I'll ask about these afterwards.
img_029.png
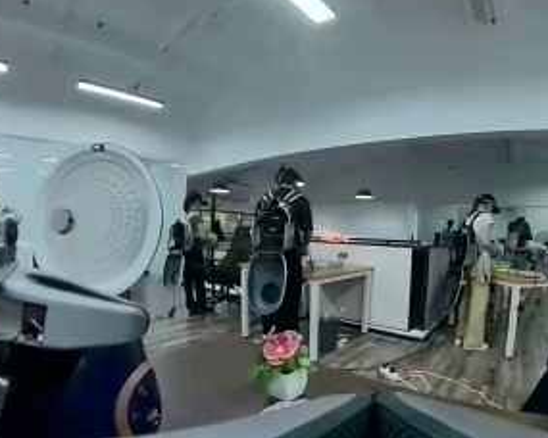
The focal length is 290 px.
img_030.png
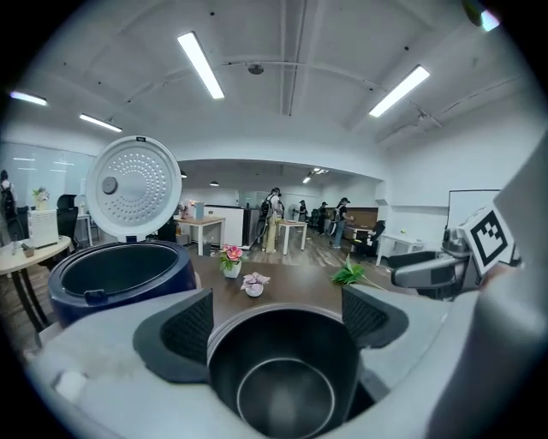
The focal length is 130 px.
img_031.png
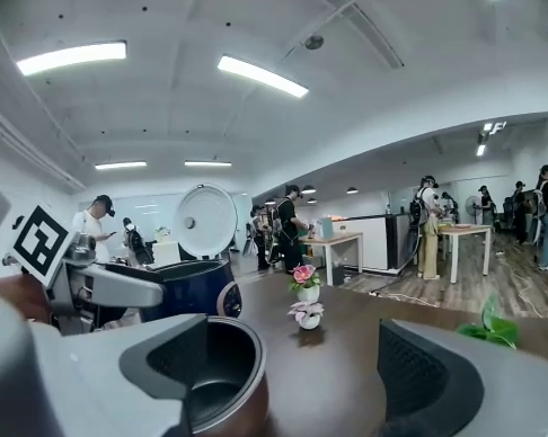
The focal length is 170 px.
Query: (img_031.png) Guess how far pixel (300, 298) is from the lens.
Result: 0.55 meters.
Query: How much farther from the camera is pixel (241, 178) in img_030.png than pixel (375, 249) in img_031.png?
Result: 2.75 meters.
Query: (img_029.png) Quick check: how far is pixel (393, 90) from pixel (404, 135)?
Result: 0.56 meters.
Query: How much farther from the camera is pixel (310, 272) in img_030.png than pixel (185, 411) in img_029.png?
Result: 0.13 meters.
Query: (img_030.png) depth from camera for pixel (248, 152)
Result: 2.69 meters.
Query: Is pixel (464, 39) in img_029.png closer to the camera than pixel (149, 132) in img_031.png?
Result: Yes.
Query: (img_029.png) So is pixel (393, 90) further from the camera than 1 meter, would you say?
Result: Yes.
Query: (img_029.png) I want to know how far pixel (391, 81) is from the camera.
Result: 2.89 meters.
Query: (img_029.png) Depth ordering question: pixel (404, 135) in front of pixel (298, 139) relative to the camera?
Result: Yes.
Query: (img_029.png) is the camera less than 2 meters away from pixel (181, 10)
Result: No.
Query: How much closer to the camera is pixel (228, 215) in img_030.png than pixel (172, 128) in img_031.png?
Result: 1.01 meters.
